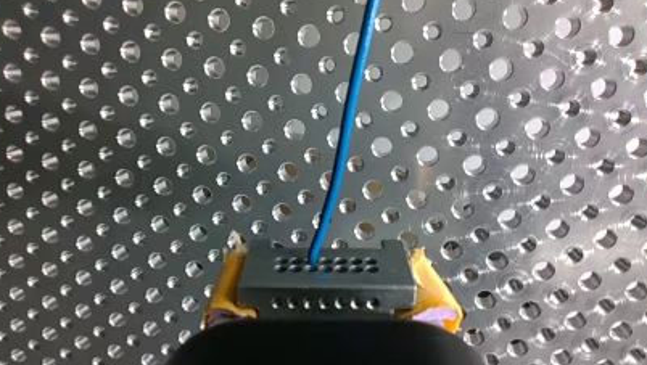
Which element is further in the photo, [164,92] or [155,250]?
[155,250]

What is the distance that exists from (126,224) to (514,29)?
0.200 metres

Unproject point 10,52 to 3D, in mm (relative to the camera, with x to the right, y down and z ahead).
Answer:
(-149, -62, 232)

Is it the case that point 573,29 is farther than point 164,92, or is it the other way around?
point 164,92

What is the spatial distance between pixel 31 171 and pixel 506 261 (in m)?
0.236

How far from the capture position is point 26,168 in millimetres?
246

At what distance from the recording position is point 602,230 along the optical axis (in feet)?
0.692

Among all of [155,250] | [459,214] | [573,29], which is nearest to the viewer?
[573,29]

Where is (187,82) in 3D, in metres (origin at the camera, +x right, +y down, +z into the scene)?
(-0.062, -0.046, 0.223)

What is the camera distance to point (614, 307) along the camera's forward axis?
0.708ft

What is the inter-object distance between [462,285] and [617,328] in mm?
71

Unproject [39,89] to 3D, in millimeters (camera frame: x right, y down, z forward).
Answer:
(-136, -45, 234)

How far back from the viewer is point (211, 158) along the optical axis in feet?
0.752

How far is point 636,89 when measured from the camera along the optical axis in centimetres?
19.4

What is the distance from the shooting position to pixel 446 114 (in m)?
0.207

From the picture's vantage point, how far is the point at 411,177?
216 millimetres

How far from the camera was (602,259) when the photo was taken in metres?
0.211

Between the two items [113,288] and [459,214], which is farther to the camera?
[113,288]

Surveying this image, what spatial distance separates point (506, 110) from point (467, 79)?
0.067 ft

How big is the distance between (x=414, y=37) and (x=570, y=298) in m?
0.135

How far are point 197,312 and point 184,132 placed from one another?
9.4cm

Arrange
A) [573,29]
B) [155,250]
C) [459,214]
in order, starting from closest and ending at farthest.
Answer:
[573,29], [459,214], [155,250]

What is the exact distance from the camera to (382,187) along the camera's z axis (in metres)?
0.219
